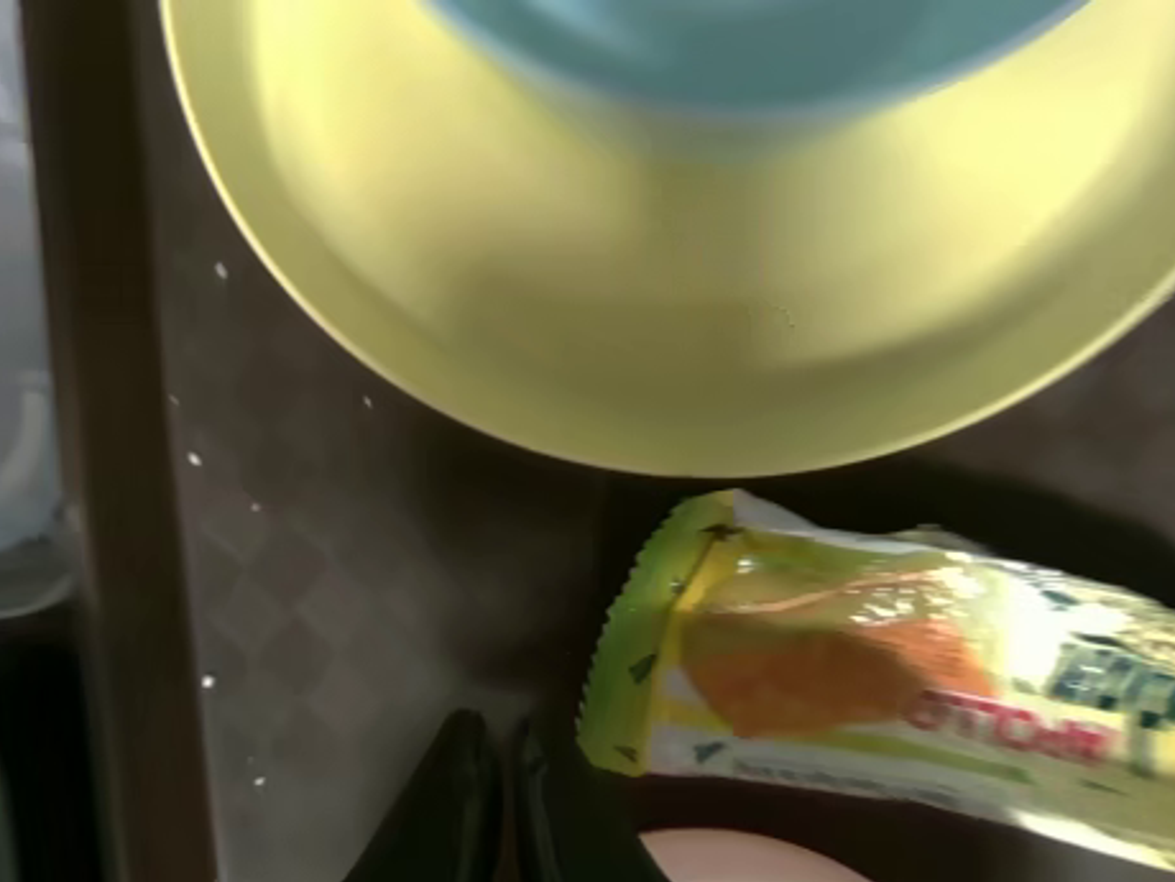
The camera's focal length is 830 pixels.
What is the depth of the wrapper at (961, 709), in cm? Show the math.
Physical size ≈ 4.1 cm
Edges: (943, 806), (991, 557)
Apparent size = √((991 - 943)² + (806 - 557)²) = 254 px
Distance = focal length × physical size / apparent size = 830 × 4.1 / 254 = 13.4 cm
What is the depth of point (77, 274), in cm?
16.1
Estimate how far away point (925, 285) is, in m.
0.141
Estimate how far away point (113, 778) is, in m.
0.157
